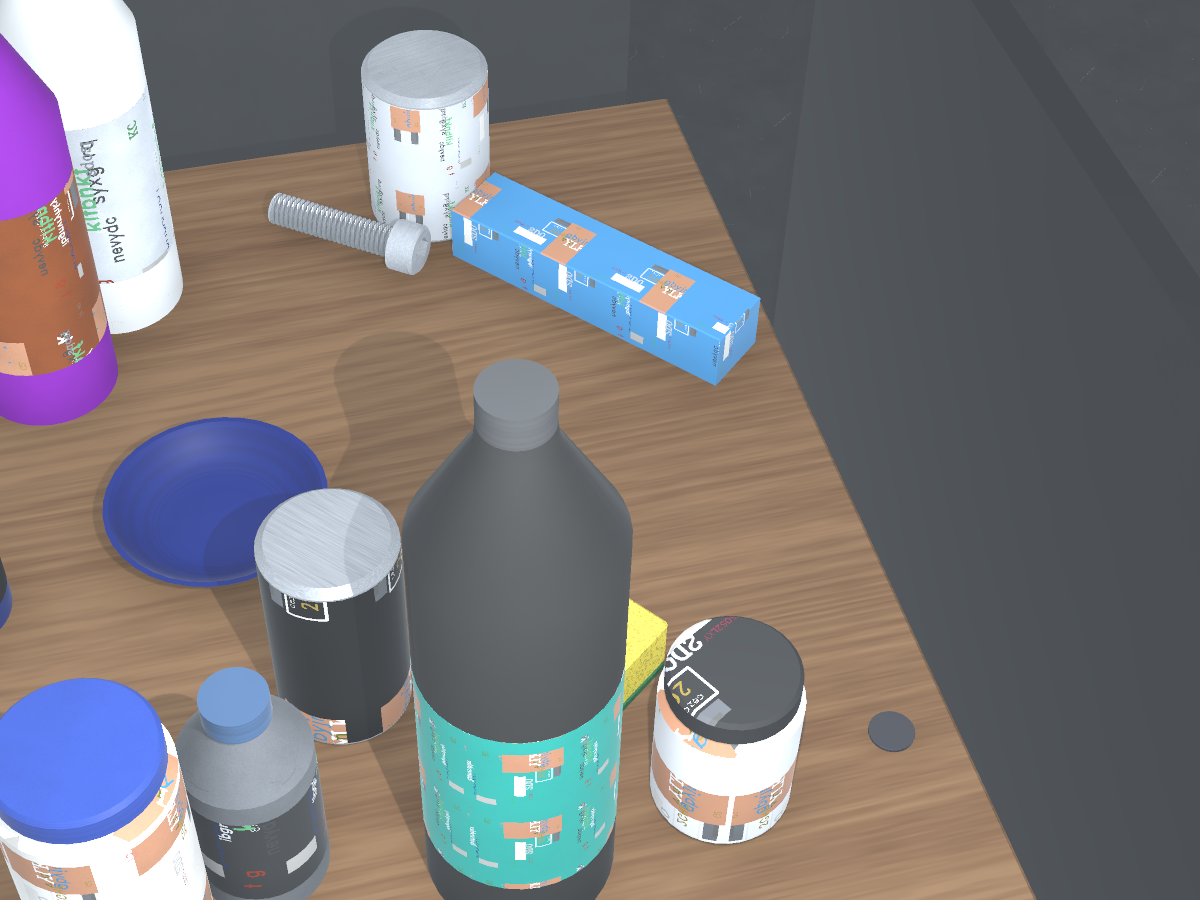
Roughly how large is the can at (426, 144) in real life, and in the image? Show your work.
Physical span ≈ 11.8 cm
Edges: (423, 30), (429, 230)
Span in the image = √((429 - 423)² + (230 - 30)²) = 200 px
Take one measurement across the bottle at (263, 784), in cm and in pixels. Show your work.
Physical span ≈ 5.6 cm
Edges: (189, 802), (318, 771)
Span in the image = √((318 - 189)² + (802 - 771)²) = 133 px
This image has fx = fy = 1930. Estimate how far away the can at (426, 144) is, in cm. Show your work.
Depth = focal length × physical span / span in the image = 1930 × 11.8 / 200 = 113.9 cm
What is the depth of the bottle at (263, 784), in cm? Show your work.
Depth = focal length × physical span / span in the image = 1930 × 5.6 / 133 = 81.3 cm
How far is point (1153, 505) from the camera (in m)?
0.936
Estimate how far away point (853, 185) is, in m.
1.268
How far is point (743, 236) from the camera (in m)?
2.153
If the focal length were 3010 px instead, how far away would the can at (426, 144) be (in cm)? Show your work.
Depth = focal length × physical span / span in the image = 3010 × 11.8 / 200 = 177.6 cm
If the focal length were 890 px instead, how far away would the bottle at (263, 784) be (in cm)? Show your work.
Depth = focal length × physical span / span in the image = 890 × 5.6 / 133 = 37.5 cm
